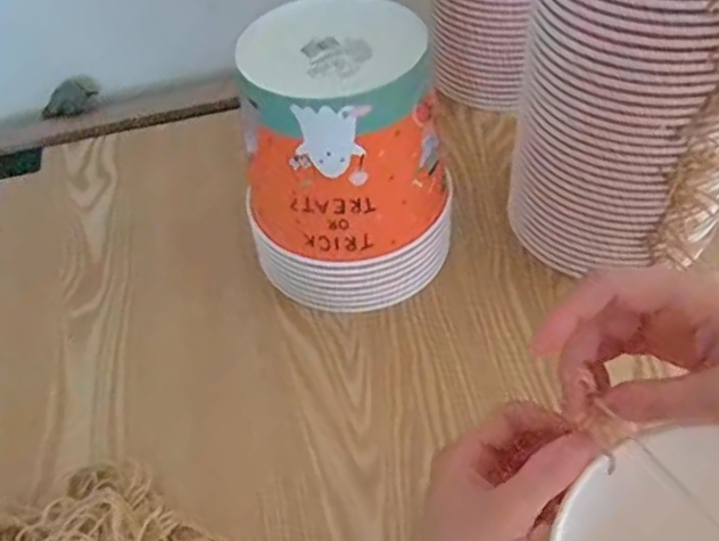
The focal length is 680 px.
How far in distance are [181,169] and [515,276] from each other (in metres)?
0.329

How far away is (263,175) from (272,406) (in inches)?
6.39

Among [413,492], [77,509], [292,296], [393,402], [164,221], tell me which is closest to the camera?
[77,509]

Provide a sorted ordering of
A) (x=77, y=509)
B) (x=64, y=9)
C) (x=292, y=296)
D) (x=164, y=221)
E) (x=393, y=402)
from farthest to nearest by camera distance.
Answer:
(x=64, y=9), (x=164, y=221), (x=292, y=296), (x=393, y=402), (x=77, y=509)

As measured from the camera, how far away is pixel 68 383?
0.501m

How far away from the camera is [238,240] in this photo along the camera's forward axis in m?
0.584

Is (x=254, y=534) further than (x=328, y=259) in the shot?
No

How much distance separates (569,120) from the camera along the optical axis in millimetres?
482

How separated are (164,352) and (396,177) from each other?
0.221 meters

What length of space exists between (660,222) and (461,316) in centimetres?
15.7

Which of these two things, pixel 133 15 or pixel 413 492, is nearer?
pixel 413 492

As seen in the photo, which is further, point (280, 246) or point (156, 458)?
point (280, 246)

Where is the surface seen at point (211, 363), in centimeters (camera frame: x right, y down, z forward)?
(-11.0, 6.9, 50.7)

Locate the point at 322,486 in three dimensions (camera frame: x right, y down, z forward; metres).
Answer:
(-0.024, 0.140, 0.443)

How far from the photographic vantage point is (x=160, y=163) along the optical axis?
2.165 ft

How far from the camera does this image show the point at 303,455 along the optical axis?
1.506ft

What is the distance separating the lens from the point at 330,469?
0.451 m

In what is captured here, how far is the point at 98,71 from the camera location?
2.865 feet

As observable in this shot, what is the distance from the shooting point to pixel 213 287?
55.5cm

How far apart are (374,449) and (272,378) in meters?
0.093

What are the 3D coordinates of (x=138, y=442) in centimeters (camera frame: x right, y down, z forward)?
(-14.9, 11.6, 46.1)

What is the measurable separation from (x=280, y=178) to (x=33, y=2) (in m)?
0.593

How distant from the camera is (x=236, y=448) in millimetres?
462
